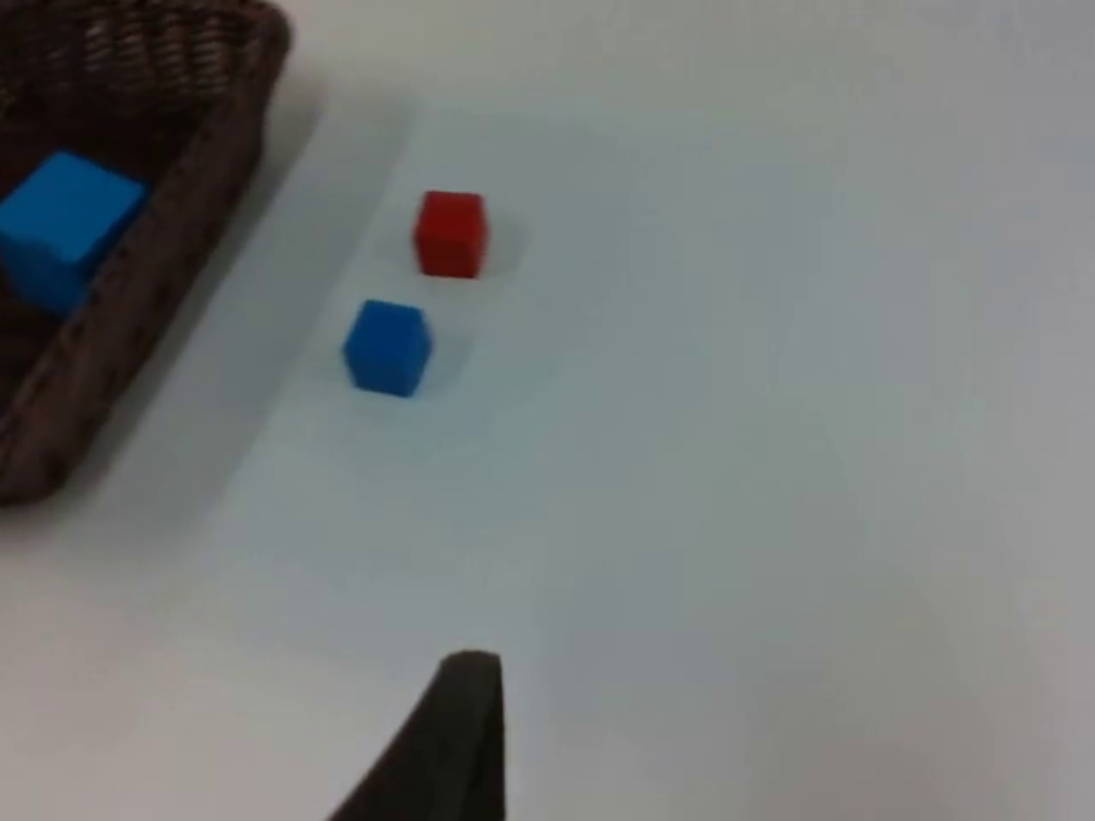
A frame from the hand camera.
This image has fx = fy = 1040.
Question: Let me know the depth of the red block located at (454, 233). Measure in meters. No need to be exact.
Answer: 0.49 meters

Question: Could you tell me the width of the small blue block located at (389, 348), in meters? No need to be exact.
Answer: 0.04 meters

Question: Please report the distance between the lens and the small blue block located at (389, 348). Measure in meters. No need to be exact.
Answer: 0.46 meters

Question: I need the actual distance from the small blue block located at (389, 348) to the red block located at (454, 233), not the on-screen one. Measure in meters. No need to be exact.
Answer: 0.07 meters

